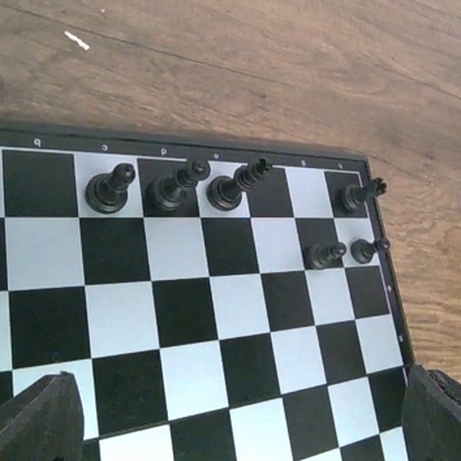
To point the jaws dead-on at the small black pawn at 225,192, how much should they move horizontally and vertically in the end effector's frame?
Go 0.009 meters left and 0.029 meters down.
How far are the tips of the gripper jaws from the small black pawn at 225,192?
Something like 0.177 meters.
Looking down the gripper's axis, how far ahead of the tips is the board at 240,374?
The board at 240,374 is 0.124 meters ahead.
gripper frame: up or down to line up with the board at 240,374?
Move the gripper down.
